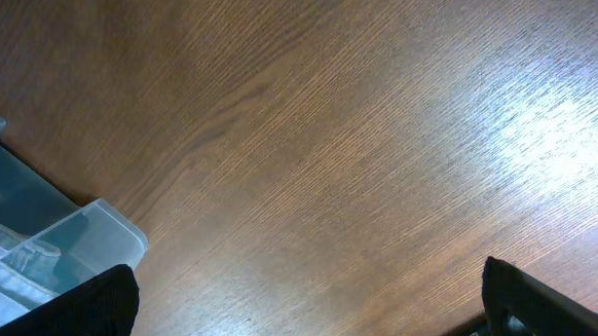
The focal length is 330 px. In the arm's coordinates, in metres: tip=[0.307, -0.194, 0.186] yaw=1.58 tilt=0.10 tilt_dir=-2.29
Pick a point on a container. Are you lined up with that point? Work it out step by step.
Container: at (45, 243)
Going straight down, the gripper lands at: (313, 120)
Error right in the picture ≈ -0.218 m
Error up in the picture ≈ -0.095 m
Picture right, in the arm's axes = (cos(yaw), sin(yaw)) = (cos(1.58), sin(1.58)) = (-0.009, 1.000)
Picture up, in the arm's axes = (-sin(yaw), cos(yaw)) = (-1.000, -0.009)
Move = error right * picture right + error up * picture up = -0.218 * (-0.009, 1.000) + (-0.095) * (-1.000, -0.009) = (0.097, -0.217) m
New position = tip + move = (0.307, -0.194) + (0.097, -0.217) = (0.404, -0.411) m
Distance to move = sqrt(0.097^2 + (-0.217)^2) = 0.238 m
Lined up (within 0.02 m)? 0.238 >= 0.02, so no
